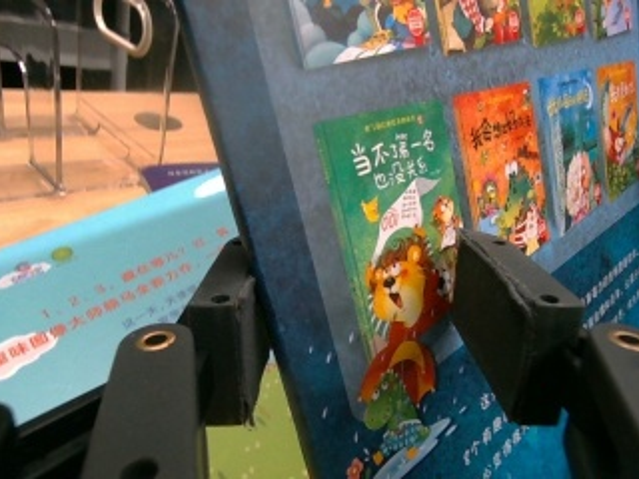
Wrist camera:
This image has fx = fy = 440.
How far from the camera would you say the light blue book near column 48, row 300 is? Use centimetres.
Close to 20.2 centimetres.
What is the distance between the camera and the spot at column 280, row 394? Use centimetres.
18.3 centimetres from the camera.
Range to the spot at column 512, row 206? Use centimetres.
I'd say 12.1 centimetres.
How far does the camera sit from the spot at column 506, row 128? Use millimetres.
Looks like 117 millimetres.
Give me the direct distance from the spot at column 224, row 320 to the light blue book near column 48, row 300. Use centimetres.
They're about 17.5 centimetres apart.
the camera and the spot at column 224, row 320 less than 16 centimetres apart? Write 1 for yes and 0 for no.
1
